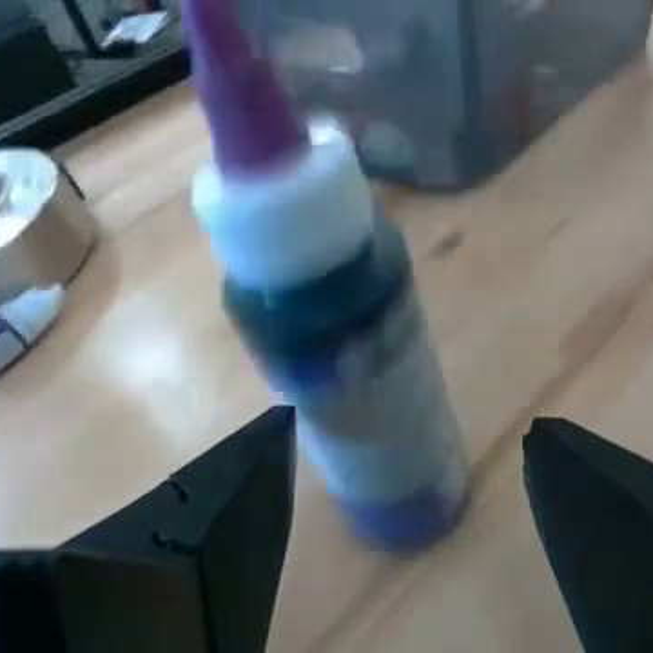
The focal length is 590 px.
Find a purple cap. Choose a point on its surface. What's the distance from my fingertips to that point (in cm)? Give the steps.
Where the fingertips would meet: at (415, 435), depth ≈ 11.0 cm
Purple cap: at (256, 126), depth ≈ 7.9 cm
Ahead = object depth - fingertip depth = 7.9 - 11.0 = -3.1 cm
Right of the fingertips ≈ -2.4 cm
Down from the fingertips ≈ -4.7 cm
Straight-line distance = sqrt(ahead^2 + right^2 + down^2) = sqrt((-3.1)^2 + (-2.4)^2 + (-4.7)^2) = 6.1 cm
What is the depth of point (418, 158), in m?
0.241
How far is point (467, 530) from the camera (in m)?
0.139
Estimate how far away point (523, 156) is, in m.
0.237
